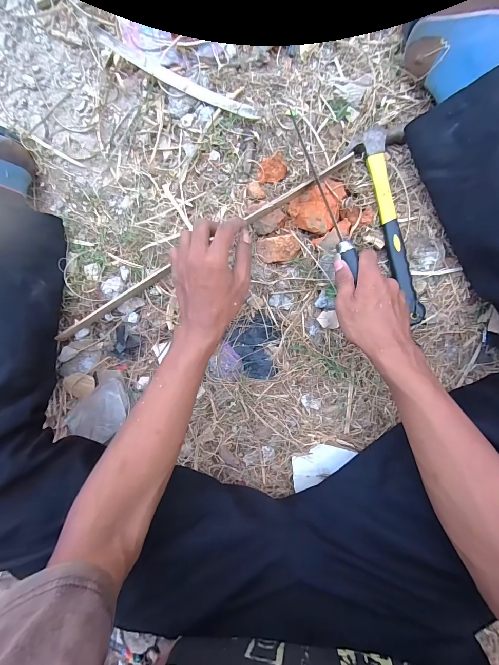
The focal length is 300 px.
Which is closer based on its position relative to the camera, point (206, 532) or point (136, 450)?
point (136, 450)

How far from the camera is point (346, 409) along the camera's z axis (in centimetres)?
42.0

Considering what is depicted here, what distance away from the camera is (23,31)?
1.604 feet

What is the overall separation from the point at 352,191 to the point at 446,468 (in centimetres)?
34.9

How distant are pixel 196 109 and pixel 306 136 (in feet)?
0.564

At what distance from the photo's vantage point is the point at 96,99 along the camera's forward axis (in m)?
0.476

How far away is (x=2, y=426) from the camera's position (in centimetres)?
33.4

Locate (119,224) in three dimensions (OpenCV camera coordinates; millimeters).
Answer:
(-204, -169, 471)

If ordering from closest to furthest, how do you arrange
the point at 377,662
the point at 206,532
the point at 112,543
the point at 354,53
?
the point at 377,662 < the point at 112,543 < the point at 206,532 < the point at 354,53

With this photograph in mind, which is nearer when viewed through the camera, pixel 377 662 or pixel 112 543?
pixel 377 662

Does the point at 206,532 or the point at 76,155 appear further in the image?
the point at 76,155

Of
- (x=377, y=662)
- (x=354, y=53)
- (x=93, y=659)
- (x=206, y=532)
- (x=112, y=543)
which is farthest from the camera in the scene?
(x=354, y=53)

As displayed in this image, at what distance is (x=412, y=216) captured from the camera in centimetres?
40.7

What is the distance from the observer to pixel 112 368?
493mm

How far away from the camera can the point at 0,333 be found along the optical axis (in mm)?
373

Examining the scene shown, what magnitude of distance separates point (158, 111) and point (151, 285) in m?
0.269

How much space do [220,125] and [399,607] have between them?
619 mm

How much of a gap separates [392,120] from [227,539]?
581 mm

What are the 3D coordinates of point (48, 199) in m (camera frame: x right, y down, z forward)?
(-0.323, -0.214, 0.483)

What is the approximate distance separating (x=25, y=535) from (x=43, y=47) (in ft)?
2.308

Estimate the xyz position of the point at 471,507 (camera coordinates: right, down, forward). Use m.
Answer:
(0.181, 0.143, 0.245)

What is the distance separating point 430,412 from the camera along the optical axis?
0.909 feet

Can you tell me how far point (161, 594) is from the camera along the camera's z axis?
0.316 m
